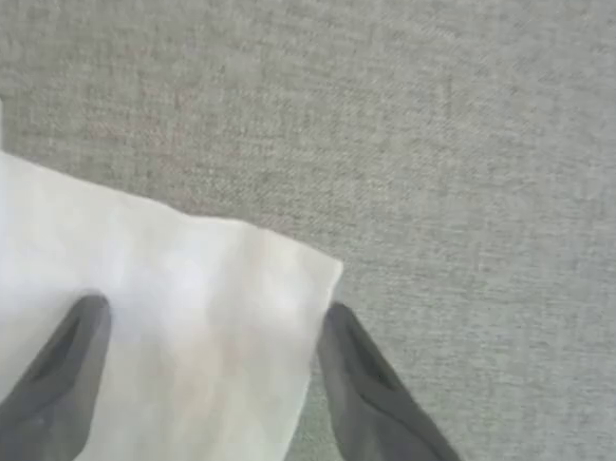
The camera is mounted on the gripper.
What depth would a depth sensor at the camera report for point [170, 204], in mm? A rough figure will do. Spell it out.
ninety-nine millimetres
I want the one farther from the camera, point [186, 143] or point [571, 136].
point [571, 136]
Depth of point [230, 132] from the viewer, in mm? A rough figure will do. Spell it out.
one hundred four millimetres
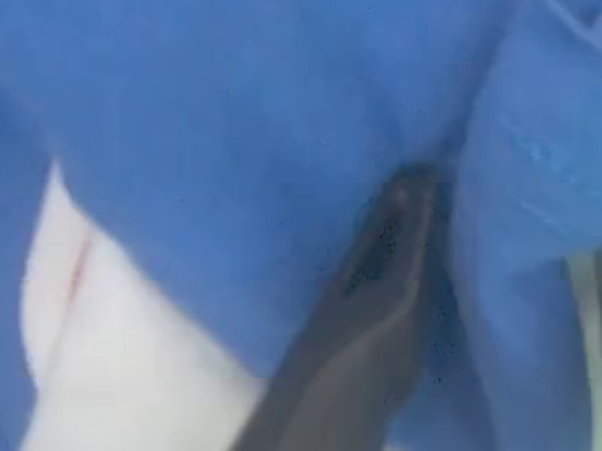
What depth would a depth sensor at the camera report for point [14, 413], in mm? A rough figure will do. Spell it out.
one hundred thirty millimetres
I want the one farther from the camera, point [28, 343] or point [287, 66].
point [28, 343]
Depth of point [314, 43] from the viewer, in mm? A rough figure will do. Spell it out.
one hundred millimetres
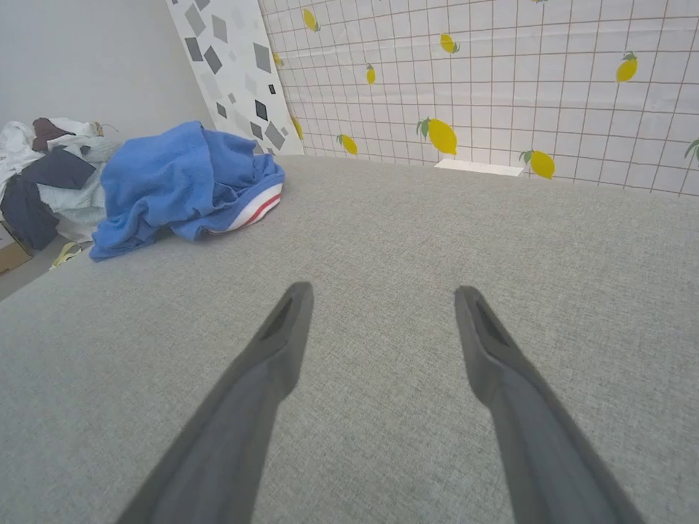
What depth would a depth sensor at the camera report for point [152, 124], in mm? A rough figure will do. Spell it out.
one thousand seven hundred sixty-nine millimetres
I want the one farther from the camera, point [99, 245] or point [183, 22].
point [183, 22]
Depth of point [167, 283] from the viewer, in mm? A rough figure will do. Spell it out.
three hundred twenty-two millimetres
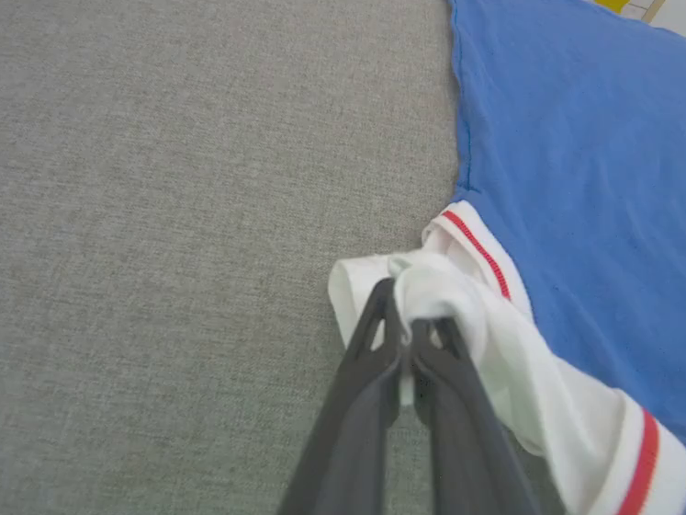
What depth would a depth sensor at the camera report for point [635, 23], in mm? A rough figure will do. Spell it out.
three hundred twenty-seven millimetres
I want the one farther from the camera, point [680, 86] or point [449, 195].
point [680, 86]
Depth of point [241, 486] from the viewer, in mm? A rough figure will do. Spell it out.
one hundred thirty-three millimetres
